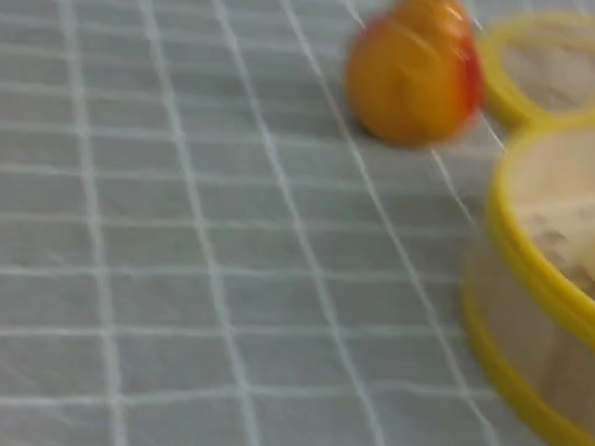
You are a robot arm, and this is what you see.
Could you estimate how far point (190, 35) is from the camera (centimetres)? 72.8 cm.
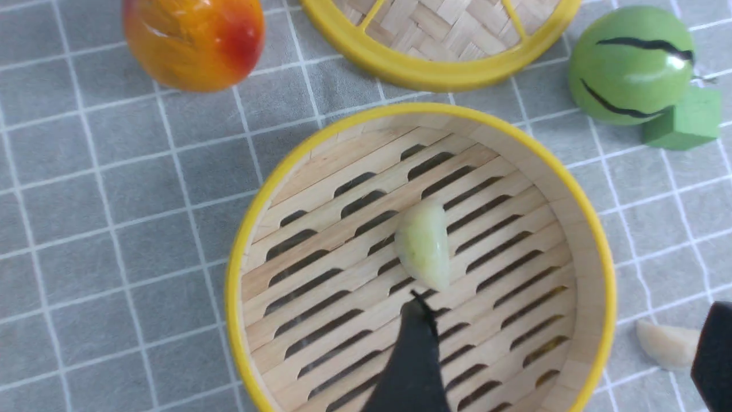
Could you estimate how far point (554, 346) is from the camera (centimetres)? 31.5 cm.
